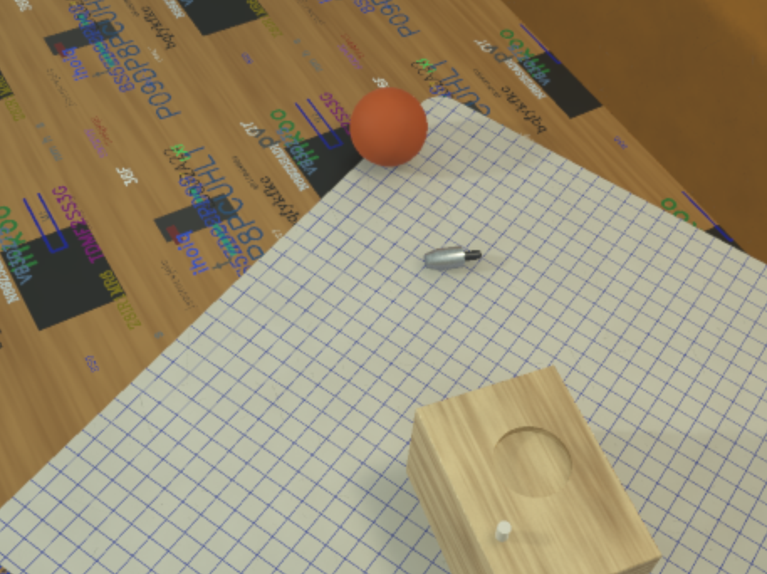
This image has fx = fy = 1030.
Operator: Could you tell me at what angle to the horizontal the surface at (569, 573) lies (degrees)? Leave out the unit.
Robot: 0
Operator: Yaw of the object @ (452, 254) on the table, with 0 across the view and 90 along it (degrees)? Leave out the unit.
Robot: 11
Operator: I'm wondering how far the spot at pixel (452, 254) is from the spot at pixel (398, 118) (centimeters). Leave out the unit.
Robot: 8
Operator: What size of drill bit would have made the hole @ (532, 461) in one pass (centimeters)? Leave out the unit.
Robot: 3
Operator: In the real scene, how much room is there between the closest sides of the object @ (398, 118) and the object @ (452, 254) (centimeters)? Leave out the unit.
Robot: 6
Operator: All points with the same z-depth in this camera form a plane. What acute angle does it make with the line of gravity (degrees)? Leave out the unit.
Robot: 53
